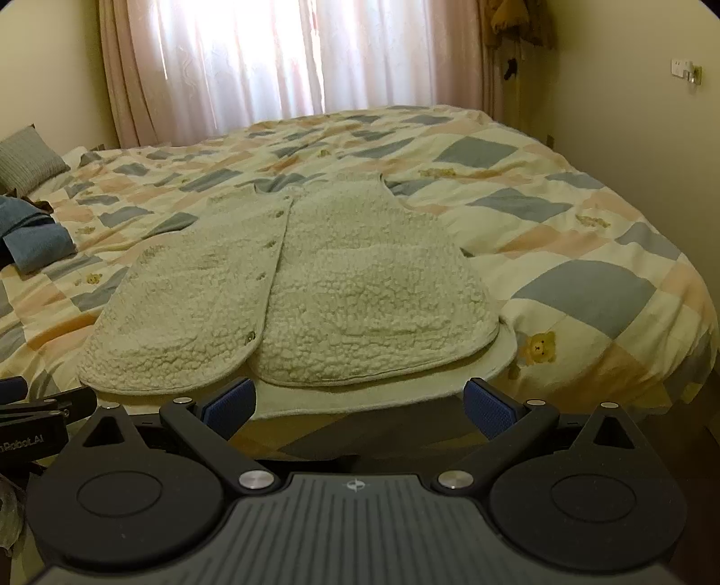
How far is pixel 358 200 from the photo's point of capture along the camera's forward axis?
53.4 cm

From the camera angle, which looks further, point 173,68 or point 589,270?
point 173,68

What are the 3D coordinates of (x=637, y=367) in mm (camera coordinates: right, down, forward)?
(324, 73, 285)

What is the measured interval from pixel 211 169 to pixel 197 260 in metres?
0.628

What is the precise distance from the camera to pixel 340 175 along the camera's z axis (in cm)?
67.7

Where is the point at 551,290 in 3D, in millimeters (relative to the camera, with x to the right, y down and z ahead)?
(212, -16, 326)

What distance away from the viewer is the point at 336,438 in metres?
0.294

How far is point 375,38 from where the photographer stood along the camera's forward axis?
153.5 cm

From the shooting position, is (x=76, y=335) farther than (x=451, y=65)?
No

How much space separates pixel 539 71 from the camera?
5.031 ft

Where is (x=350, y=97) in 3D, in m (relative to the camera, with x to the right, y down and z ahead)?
(-0.048, -1.276, 1.789)

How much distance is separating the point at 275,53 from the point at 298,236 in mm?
1836

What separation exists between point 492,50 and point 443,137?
152.4cm

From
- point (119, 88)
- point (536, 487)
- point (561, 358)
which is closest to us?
point (536, 487)

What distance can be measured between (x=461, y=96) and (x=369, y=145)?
4.546 feet

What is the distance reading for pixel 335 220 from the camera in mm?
486

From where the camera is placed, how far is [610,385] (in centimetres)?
29.1

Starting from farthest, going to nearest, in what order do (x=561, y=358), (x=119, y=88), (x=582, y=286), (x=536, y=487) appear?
(x=119, y=88) → (x=582, y=286) → (x=561, y=358) → (x=536, y=487)

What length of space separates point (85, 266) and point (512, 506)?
78.4 centimetres

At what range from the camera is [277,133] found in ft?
3.850

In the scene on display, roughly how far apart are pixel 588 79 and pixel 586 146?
0.411m

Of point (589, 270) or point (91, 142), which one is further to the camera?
point (91, 142)

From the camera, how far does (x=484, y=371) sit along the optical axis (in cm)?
27.0
